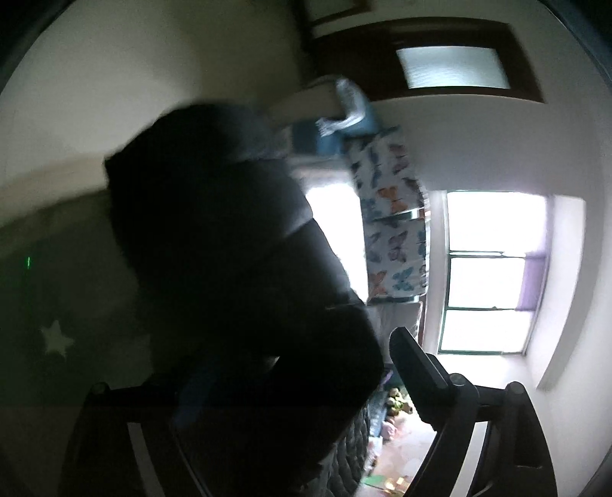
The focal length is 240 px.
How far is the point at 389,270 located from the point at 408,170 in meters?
0.79

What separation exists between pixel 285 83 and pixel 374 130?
0.74m

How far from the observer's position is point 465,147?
1424 millimetres

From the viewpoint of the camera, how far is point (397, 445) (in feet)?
6.17

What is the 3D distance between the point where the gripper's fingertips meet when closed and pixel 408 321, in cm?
206.7

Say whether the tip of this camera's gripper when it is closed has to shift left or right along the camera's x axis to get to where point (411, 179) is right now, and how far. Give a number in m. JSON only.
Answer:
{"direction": "right", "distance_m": 0.768}

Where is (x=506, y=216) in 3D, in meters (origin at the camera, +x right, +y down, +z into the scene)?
(2.251, -0.524, 1.943)

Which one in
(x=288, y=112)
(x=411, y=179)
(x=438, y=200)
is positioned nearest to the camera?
(x=288, y=112)

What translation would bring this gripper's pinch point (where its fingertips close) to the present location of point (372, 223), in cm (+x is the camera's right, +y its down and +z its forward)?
(48.8, -33.2, 160.0)

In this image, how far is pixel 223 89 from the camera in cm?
94.7

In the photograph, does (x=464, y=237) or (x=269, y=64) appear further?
(x=464, y=237)

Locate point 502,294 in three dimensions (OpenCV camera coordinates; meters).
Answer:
(2.474, 0.412, 2.234)

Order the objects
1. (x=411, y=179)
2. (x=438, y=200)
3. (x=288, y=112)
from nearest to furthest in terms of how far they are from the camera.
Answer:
(x=288, y=112), (x=411, y=179), (x=438, y=200)

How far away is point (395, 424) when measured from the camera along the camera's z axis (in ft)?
7.22

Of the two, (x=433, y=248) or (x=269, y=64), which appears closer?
(x=269, y=64)

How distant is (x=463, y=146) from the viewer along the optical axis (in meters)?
1.44

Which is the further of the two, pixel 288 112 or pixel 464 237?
pixel 464 237

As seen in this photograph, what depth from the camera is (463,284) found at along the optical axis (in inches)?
97.52

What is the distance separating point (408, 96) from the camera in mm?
1473

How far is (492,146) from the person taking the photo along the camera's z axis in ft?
4.25

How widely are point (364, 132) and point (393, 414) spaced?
9.582 feet

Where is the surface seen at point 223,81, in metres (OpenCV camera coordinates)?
(-0.453, -0.971, 0.934)

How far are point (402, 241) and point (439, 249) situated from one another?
3.101 feet

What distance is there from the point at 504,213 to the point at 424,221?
1.39 metres

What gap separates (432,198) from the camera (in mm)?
2157

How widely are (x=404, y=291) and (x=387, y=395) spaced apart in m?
1.51

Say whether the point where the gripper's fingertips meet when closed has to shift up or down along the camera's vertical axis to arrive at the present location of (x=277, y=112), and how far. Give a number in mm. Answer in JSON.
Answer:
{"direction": "up", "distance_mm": 888}
